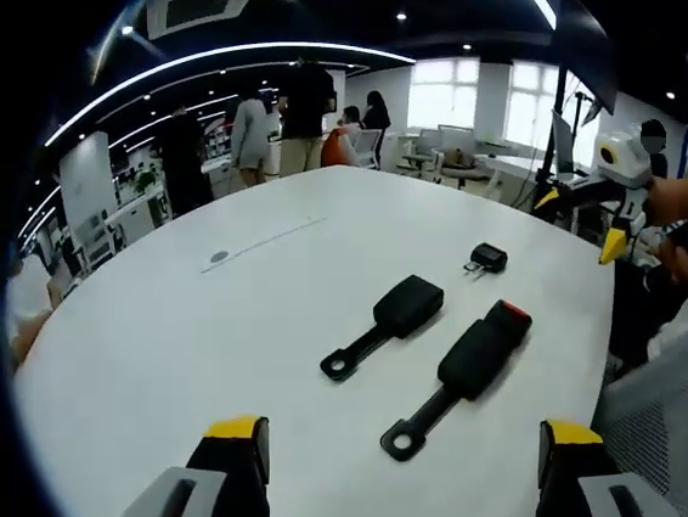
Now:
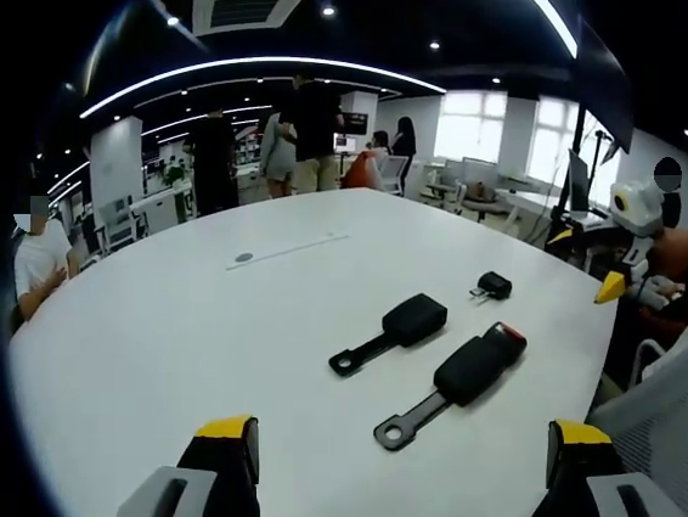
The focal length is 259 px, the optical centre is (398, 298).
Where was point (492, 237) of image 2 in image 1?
[479, 206]
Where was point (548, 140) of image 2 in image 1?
[525, 103]
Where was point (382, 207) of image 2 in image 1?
[360, 183]
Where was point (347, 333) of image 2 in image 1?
[336, 330]
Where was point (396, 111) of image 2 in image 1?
[365, 85]
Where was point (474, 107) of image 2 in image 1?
[446, 75]
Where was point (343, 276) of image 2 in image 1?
[326, 264]
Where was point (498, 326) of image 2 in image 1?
[500, 305]
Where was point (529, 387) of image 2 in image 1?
[537, 369]
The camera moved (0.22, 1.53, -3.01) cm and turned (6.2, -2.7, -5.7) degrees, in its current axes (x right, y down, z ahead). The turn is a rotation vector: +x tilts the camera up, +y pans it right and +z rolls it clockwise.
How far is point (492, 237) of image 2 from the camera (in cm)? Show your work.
Match in image 1: (479, 206)
Lens distortion: too large to triangulate
Depth by eye: about 68.5 cm
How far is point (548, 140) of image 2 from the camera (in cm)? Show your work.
Match in image 1: (525, 103)
Lens distortion: too large to triangulate
Depth by eye: about 325.4 cm
